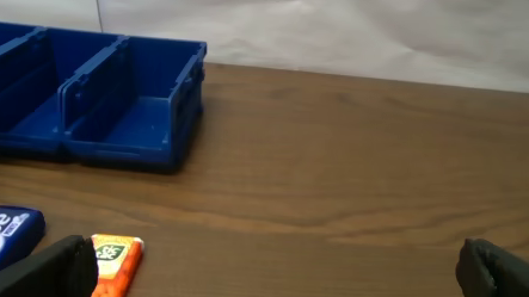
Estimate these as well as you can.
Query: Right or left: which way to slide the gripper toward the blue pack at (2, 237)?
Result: Left
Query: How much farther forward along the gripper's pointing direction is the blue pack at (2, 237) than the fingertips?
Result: 116 millimeters
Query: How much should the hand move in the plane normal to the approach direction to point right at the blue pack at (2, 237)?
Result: Left: 191 millimeters, down: 120 millimeters
